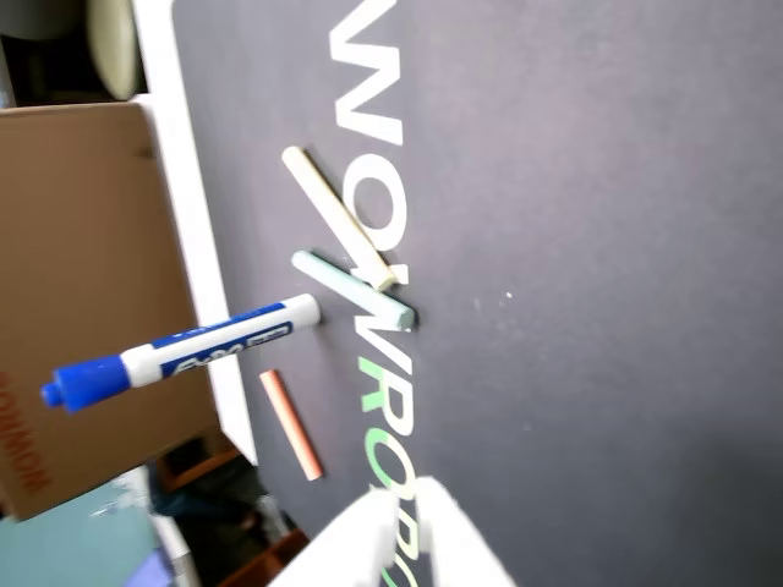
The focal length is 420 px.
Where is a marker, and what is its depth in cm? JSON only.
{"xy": [184, 355], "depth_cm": 18.9}
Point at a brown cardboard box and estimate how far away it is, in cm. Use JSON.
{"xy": [86, 269], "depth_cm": 43.9}
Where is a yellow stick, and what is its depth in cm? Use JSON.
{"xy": [333, 215], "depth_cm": 18.5}
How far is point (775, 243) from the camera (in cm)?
8.5
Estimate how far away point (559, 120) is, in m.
0.110
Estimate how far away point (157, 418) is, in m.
0.523
